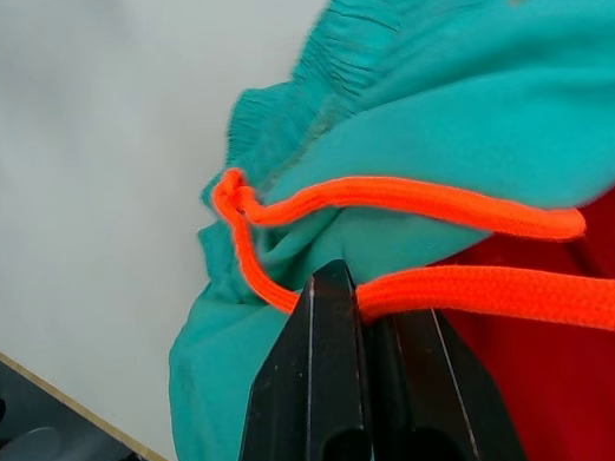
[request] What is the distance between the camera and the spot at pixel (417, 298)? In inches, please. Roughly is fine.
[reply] About 3 in from the camera.
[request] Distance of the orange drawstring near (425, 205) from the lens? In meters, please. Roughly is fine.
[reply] Its depth is about 0.08 m.
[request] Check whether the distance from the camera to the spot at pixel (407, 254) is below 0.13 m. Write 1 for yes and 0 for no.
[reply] 1
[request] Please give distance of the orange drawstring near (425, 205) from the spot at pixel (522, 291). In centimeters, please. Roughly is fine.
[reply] About 2 cm apart.
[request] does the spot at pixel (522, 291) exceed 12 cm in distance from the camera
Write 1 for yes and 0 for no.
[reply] 0
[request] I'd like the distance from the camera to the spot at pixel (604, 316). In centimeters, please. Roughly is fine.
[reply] Close to 6 cm.
